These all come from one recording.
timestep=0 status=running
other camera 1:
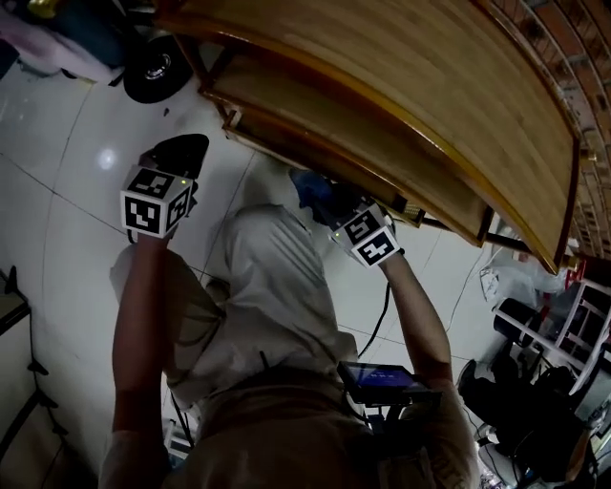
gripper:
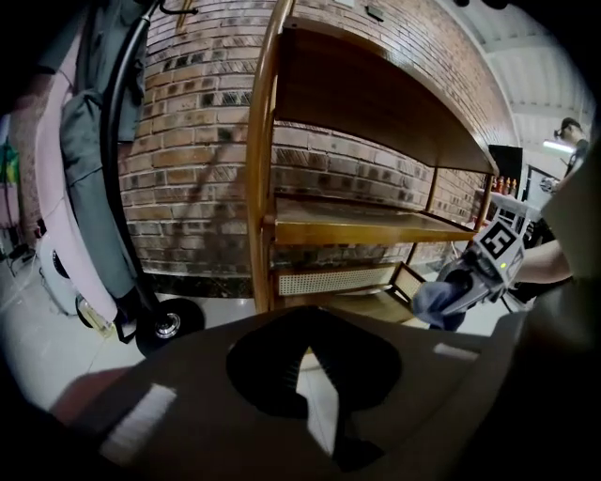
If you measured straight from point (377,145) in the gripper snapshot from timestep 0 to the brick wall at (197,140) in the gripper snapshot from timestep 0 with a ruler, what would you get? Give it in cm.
61 centimeters.
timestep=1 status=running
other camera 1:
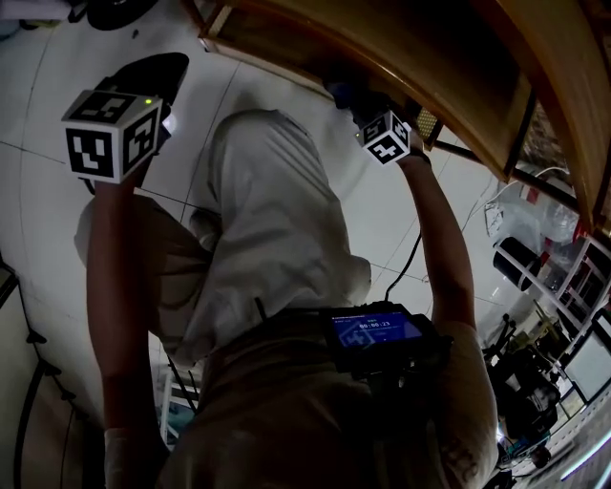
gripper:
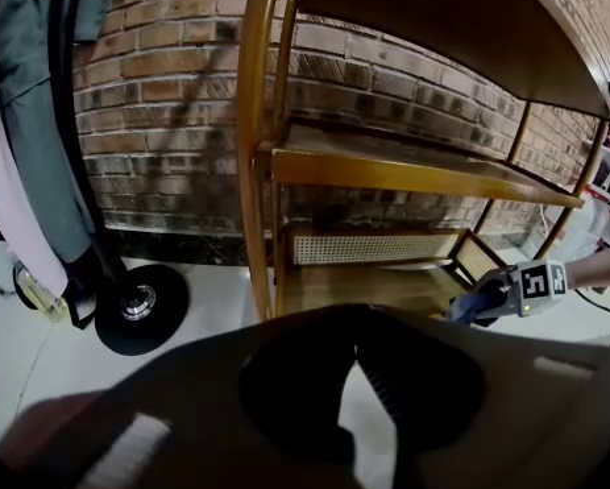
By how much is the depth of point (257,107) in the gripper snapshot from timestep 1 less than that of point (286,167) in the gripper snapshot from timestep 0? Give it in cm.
30 centimeters.
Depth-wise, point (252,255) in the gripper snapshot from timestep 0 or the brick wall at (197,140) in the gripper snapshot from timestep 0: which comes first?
Point (252,255) in the gripper snapshot from timestep 0.
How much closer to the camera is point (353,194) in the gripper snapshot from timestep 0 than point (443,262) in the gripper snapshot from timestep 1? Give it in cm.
15 centimeters.
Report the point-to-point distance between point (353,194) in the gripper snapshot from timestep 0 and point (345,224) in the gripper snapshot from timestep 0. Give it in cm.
42 centimeters.
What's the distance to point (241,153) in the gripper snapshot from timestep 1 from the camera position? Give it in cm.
15 centimeters.
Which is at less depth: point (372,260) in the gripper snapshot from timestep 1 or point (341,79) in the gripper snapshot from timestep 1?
Point (341,79) in the gripper snapshot from timestep 1.
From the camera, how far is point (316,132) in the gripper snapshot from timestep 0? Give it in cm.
39 centimeters.
